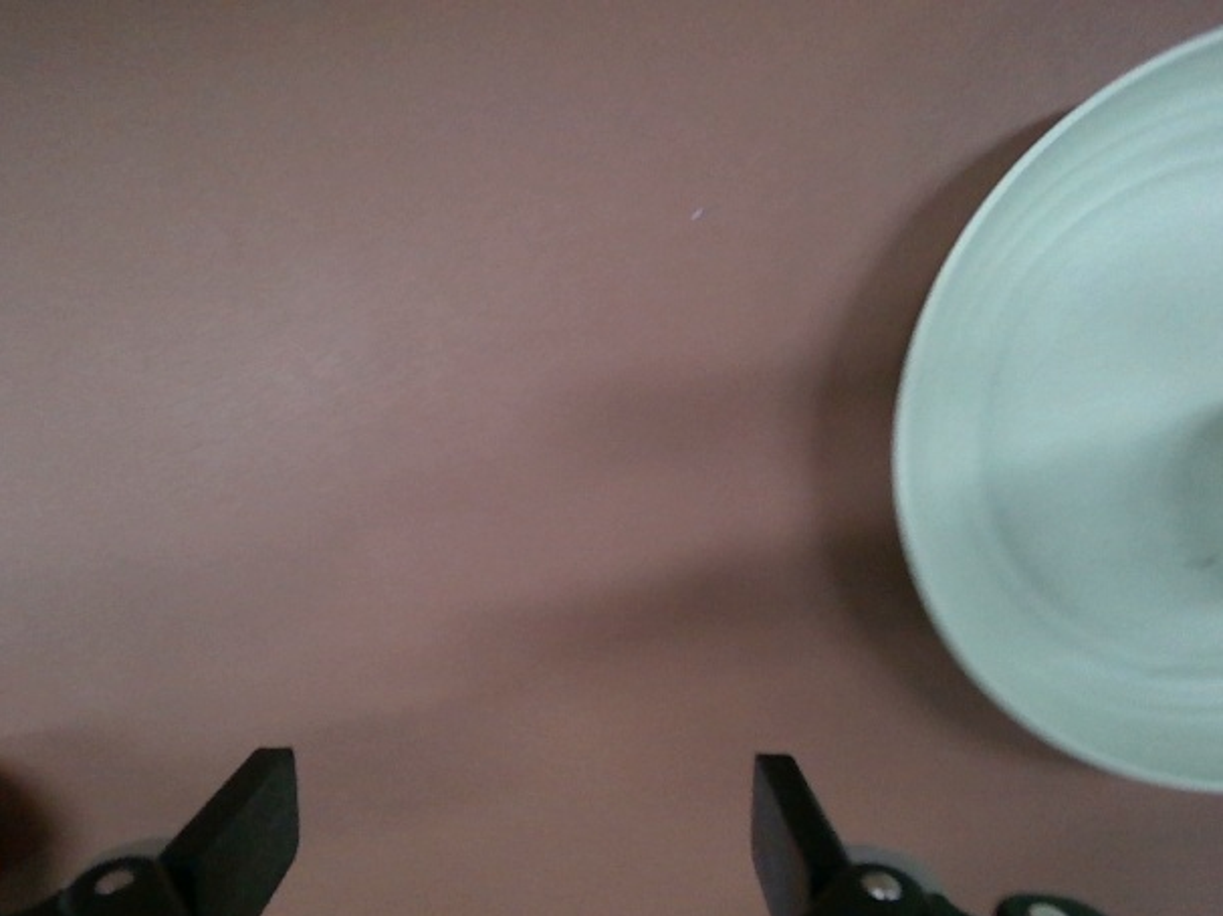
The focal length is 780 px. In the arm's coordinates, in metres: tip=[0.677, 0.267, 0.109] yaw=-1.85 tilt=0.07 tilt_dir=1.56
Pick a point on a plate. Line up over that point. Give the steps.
Plate: at (1058, 412)
Where the gripper would land: (569, 616)
Offset right in the picture ≈ 0.158 m
Offset up in the picture ≈ 0.070 m
Picture right, in the arm's axes = (cos(yaw), sin(yaw)) = (cos(-1.85), sin(-1.85)) = (-0.276, -0.961)
Picture up, in the arm's axes = (-sin(yaw), cos(yaw)) = (0.961, -0.276)
Move = offset right × picture right + offset up × picture up = 0.158 × (-0.276, -0.961) + 0.070 × (0.961, -0.276) = (0.024, -0.171) m
New position = tip + move = (0.677, 0.267) + (0.024, -0.171) = (0.701, 0.096) m
Distance to move = √(0.024² + (-0.171)²) = 0.173 m
Lined up before moving (within 0.02 m)? 0.173 ≥ 0.02, so no
